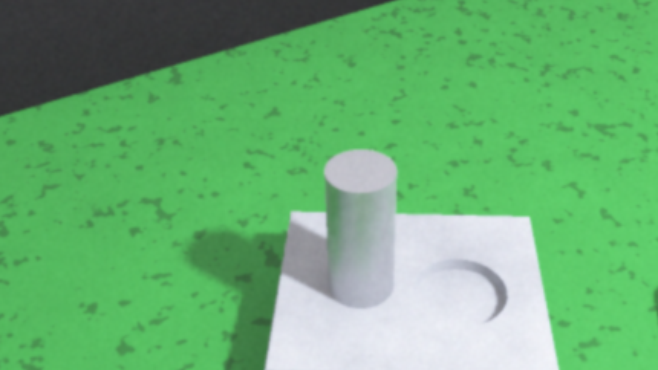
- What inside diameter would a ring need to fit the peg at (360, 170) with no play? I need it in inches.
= 1.3
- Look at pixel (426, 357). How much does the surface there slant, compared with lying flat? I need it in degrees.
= 0
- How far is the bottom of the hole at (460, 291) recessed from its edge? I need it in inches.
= 0.3
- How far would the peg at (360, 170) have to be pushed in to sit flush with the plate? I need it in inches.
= 2.7
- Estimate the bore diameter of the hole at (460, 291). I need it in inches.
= 1.8
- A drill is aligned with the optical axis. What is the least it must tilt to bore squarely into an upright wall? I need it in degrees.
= 38
